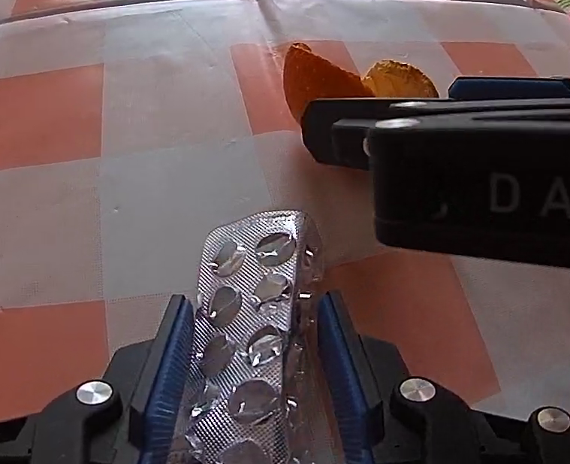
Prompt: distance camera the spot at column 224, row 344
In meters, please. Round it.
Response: The depth of the spot at column 224, row 344 is 0.11 m.

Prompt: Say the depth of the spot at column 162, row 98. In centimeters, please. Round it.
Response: From where the picture was taken, the spot at column 162, row 98 is about 17 cm away.

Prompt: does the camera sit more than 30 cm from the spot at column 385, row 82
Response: no

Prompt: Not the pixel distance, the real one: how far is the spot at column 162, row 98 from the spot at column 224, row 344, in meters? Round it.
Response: The direct distance between the spot at column 162, row 98 and the spot at column 224, row 344 works out to 0.11 m.

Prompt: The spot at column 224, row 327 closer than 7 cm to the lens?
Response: no

